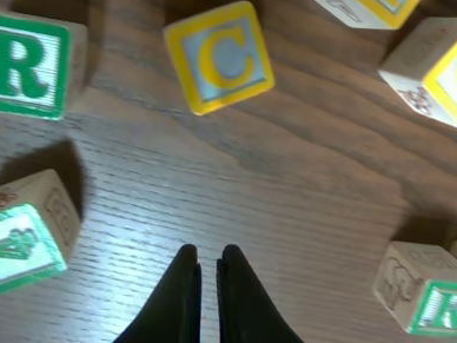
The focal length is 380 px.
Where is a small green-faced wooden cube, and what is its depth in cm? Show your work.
Position in the image: (22, 47)
Opposite edges: (16, 114), (30, 17)
Size in pixels = sqrt((30 - 16)**2 + (114 - 17)**2) = 98 px
Real size ~ 3.0 cm
Distance = focal length * real size / size in pixels = 380 * 3.0 / 98 = 11.6 cm
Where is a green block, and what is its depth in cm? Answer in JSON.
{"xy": [452, 301], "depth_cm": 16.4}
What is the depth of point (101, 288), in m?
0.176
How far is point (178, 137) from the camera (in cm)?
16.0
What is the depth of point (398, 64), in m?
0.151
